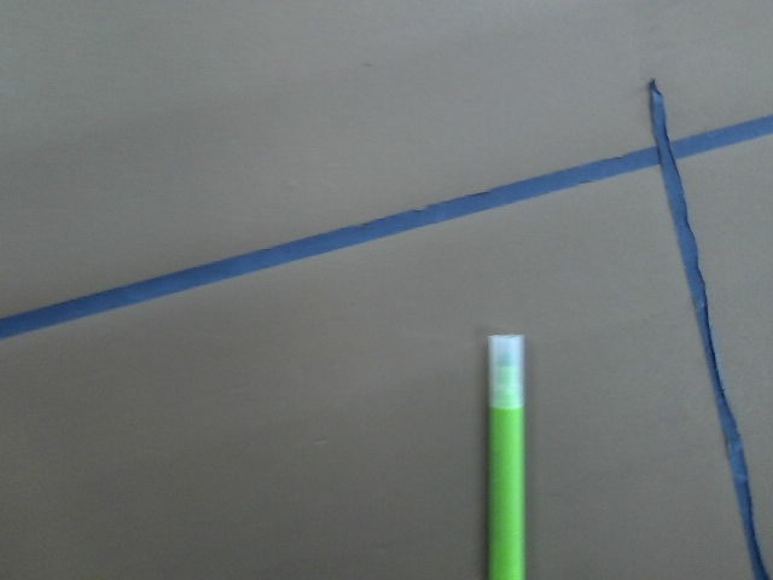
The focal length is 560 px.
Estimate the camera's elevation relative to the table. 11.3 inches
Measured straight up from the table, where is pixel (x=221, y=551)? 0.0 inches
